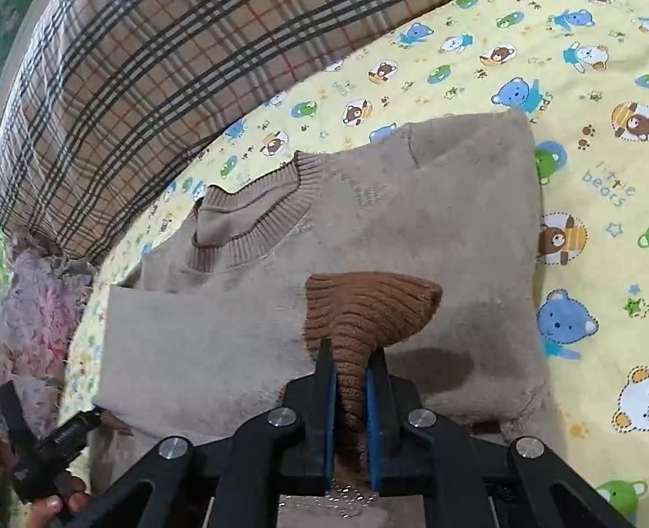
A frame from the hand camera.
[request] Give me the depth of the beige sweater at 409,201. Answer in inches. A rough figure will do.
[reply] 8 inches
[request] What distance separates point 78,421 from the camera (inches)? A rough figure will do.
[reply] 11 inches
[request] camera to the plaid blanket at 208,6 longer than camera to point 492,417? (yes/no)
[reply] yes
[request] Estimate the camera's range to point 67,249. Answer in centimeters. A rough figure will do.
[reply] 60 centimeters
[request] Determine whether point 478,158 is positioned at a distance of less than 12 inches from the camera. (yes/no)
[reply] yes
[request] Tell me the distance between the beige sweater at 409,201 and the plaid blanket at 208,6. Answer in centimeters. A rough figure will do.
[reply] 32 centimeters
